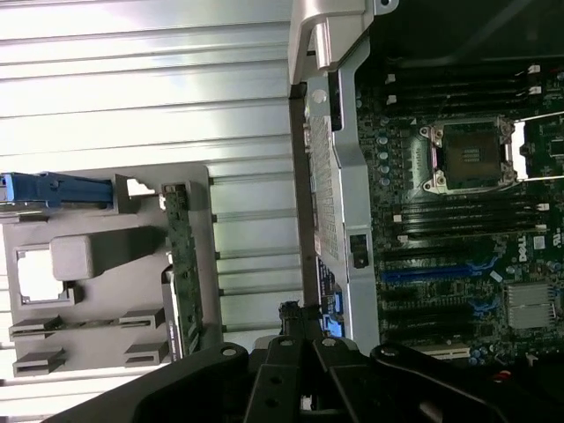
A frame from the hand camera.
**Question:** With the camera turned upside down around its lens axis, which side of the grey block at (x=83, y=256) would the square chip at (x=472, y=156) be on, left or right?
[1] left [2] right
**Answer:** [1]

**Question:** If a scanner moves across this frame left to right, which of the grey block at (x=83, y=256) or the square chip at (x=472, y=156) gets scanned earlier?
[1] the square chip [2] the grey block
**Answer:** [2]

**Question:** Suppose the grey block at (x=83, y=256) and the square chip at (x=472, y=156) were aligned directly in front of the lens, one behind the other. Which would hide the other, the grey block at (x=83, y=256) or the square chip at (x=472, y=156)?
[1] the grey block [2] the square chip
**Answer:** [1]

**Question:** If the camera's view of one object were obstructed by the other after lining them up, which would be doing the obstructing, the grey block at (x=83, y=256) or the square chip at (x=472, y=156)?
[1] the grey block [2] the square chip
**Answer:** [1]

